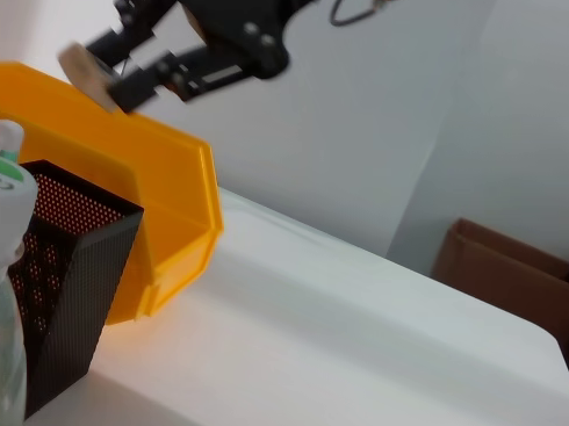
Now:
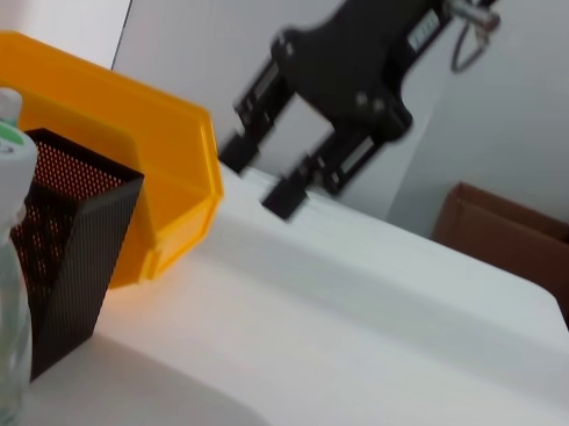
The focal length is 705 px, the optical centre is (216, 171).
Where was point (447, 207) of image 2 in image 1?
[447, 243]
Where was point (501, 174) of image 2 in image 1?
[500, 211]
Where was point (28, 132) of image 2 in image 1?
[28, 166]
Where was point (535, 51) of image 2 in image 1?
[535, 90]
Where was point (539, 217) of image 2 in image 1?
[539, 255]
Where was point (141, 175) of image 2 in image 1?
[140, 209]
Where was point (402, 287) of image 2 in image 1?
[402, 325]
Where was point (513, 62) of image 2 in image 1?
[513, 99]
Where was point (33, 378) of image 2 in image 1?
[26, 417]
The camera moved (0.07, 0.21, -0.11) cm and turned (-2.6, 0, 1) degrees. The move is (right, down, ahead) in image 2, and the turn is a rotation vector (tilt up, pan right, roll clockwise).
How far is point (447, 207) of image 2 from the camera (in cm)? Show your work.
In image 1: (447, 243)
Lens distortion: small
Without the rotation = (447, 243) rotated by (2.6, 0, -1) degrees = (447, 207)
Shift in x = 447 - 447 = 0 px, too small to triangulate
Depth: about 272.6 cm
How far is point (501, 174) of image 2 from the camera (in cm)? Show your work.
In image 1: (500, 211)
Lens distortion: small
Without the rotation = (500, 211) rotated by (2.6, 0, -1) degrees = (500, 174)
Shift in x = 500 - 501 = -1 px, too small to triangulate
Depth: about 276.3 cm
